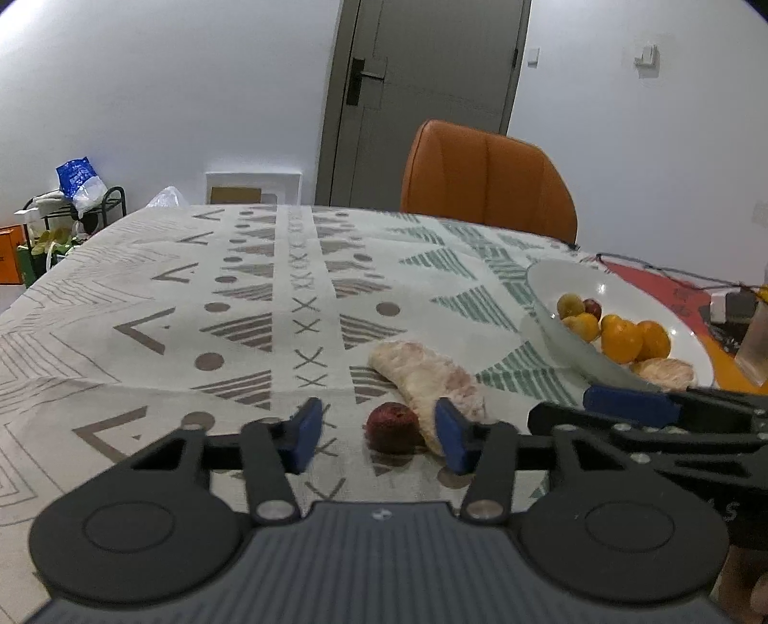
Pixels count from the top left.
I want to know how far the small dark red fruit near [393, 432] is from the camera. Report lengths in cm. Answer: 16.2 cm
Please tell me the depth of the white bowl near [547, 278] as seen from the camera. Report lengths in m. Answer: 0.315 m
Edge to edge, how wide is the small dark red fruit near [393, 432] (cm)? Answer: 2.5 cm
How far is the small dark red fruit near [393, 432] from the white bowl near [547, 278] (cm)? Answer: 23.6 cm
